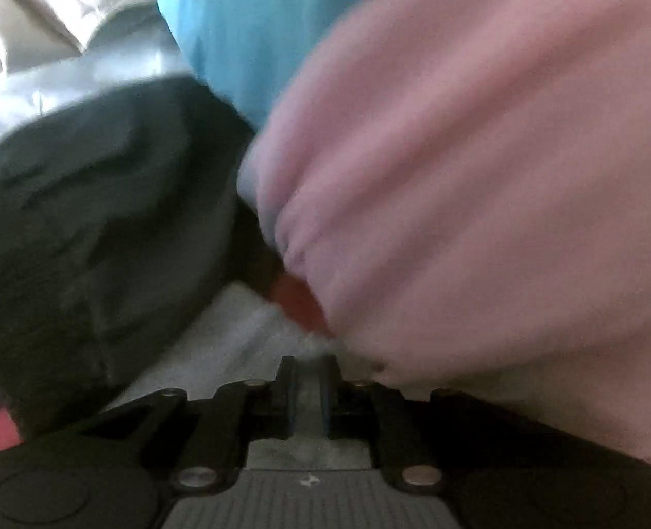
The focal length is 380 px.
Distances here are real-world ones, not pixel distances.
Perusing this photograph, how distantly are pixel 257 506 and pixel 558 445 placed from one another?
0.054m

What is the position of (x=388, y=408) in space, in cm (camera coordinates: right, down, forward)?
(1.4, 3.2, 8.1)

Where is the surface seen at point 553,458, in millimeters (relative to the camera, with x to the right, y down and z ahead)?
(41, 34, 53)

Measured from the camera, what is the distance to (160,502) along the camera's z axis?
0.146ft

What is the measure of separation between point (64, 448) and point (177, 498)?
2.5 cm

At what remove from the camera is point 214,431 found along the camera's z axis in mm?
67

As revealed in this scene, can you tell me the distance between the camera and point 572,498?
0.141 ft

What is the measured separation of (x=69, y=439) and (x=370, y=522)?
5.5cm

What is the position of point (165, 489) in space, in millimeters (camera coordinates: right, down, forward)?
(-24, 34, 48)

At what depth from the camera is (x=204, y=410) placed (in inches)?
3.02

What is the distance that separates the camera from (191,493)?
0.048m

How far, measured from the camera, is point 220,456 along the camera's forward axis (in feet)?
0.192

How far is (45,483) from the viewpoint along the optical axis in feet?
0.136

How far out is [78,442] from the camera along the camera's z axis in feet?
0.177

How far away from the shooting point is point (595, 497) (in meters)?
0.041
